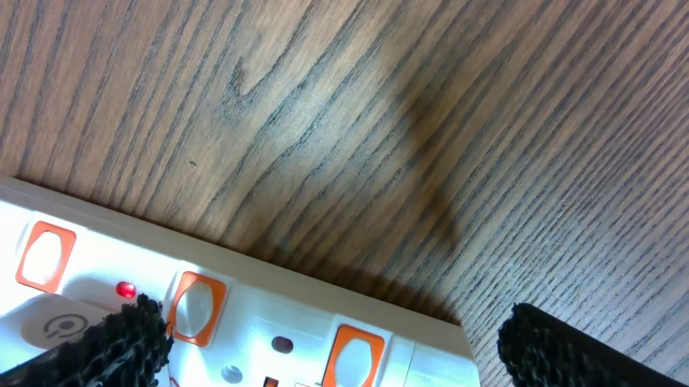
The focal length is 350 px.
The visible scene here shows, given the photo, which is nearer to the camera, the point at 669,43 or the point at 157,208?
the point at 669,43

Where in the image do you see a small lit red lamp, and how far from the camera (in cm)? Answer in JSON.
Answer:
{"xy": [127, 289], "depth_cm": 11.3}

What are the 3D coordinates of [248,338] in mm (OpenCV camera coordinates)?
(-30, 47, 111)

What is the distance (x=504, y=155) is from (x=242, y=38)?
9.3cm

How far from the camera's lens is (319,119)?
0.383ft

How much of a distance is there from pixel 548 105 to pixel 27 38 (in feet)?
0.58

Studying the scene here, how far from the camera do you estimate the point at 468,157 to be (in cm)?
11.4

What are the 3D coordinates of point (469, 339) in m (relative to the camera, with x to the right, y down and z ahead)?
(0.047, 0.054, 0.128)

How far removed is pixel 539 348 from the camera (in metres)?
0.08

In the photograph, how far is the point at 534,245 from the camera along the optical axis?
117mm

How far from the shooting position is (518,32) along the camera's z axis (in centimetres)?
10.3

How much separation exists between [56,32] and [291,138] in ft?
0.30

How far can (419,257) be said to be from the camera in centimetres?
12.3

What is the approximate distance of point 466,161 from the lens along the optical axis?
11.4cm

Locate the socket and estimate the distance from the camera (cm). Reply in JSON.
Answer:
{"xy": [279, 321], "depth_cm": 11.0}

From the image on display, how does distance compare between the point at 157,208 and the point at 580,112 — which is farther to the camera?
the point at 157,208

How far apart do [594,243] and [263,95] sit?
0.12m

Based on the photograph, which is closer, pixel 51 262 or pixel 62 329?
pixel 62 329

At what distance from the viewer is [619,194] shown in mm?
110
